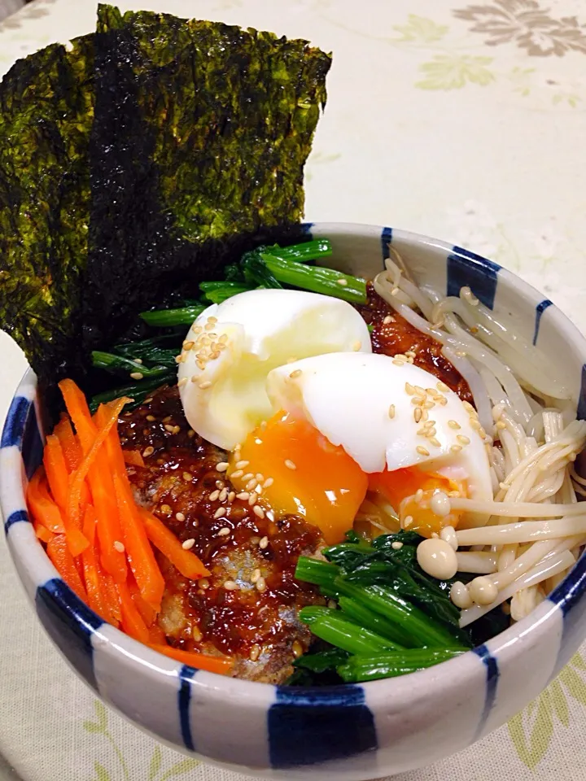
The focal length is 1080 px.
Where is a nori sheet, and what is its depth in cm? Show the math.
Position in the image: (191, 154)
Edge pixels: (98, 345), (242, 30)
Apparent size = √((242 − 98)² + (345 − 30)²) = 346 px
Actual size ≈ 8.5 cm
Depth = focal length × actual size ÷ apparent size = 1080 × 8.5 ÷ 346 = 26.5 cm
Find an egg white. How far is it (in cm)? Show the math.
Position in the image: (373, 420)
Edge pixels: (273, 369), (488, 464)
Apparent size = √((488 − 273)² + (464 − 369)²) = 235 px
Actual size ≈ 5.2 cm
Depth = focal length × actual size ÷ apparent size = 1080 × 5.2 ÷ 235 = 23.9 cm
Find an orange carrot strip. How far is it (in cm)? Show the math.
Position in the image: (97, 484)
Edge pixels: (71, 380), (118, 619)
Apparent size = √((118 − 71)² + (619 − 380)²) = 244 px
Actual size ≈ 5.2 cm
Depth = focal length × actual size ÷ apparent size = 1080 × 5.2 ÷ 244 = 23.0 cm
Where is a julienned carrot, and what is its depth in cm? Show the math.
Position in the image: (131, 521)
Edge pixels: (102, 404), (155, 609)
Apparent size = √((155 − 102)² + (609 − 404)²) = 212 px
Actual size ≈ 4.5 cm
Depth = focal length × actual size ÷ apparent size = 1080 × 4.5 ÷ 212 = 22.9 cm
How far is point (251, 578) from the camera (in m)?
0.226
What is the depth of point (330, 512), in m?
0.233
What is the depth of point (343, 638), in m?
0.214
